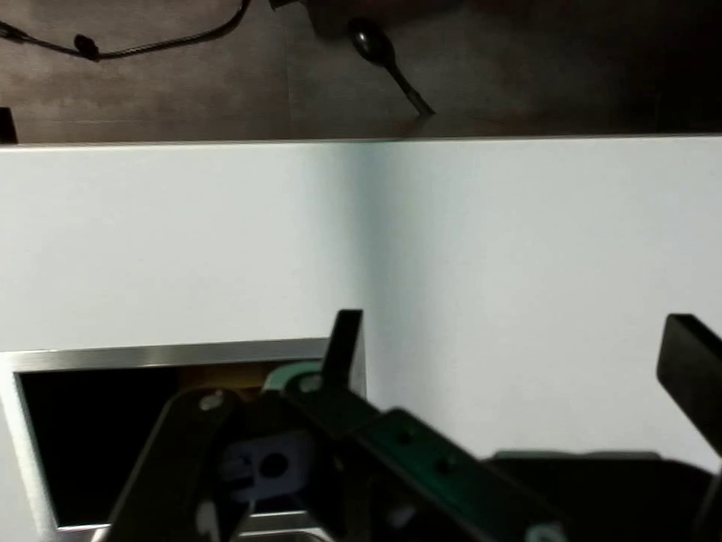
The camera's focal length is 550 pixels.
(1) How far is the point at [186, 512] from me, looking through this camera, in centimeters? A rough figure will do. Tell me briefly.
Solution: In this image, the depth of the point at [186, 512] is roughly 8 centimeters.
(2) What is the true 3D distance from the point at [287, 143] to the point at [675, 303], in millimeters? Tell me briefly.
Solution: The real-world distance between the point at [287, 143] and the point at [675, 303] is approximately 344 millimeters.
